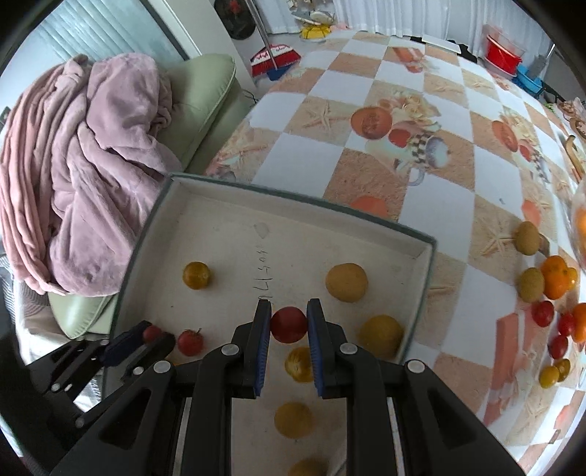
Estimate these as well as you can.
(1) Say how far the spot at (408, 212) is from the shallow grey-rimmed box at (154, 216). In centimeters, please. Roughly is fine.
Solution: 21 cm
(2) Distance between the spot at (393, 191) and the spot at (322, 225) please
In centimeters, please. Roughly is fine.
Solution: 7 cm
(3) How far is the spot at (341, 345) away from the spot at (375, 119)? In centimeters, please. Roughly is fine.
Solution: 21 cm
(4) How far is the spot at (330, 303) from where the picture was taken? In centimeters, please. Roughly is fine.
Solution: 14 cm
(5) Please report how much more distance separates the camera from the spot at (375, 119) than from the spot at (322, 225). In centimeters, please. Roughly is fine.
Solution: 3 cm
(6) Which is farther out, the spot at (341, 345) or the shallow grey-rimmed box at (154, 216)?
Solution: the shallow grey-rimmed box at (154, 216)
